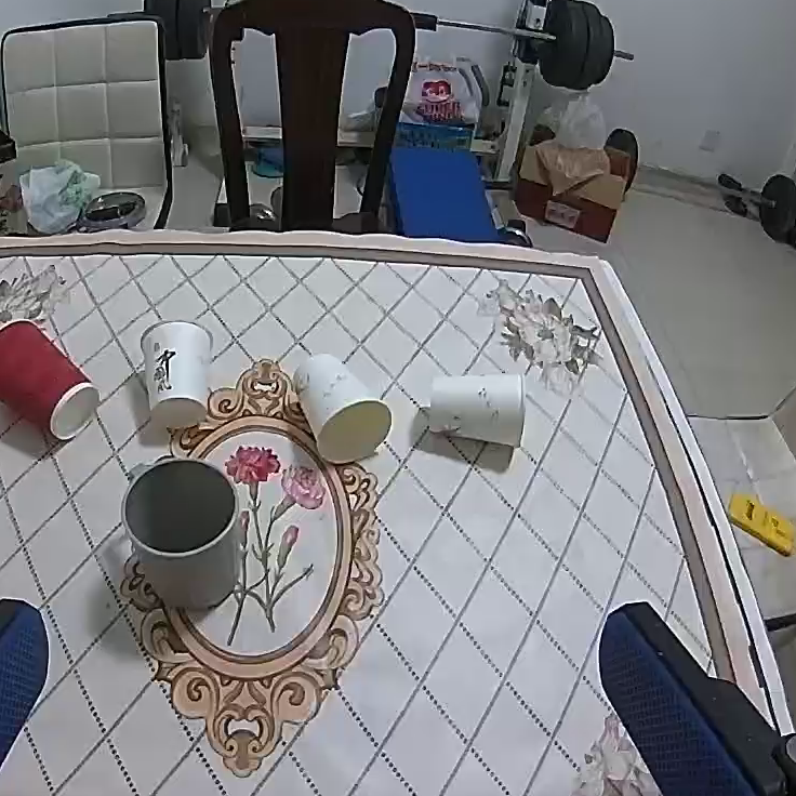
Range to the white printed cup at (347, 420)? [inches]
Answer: around 22.9 inches
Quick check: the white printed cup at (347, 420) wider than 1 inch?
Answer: yes
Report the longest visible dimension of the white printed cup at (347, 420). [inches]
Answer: around 3.9 inches
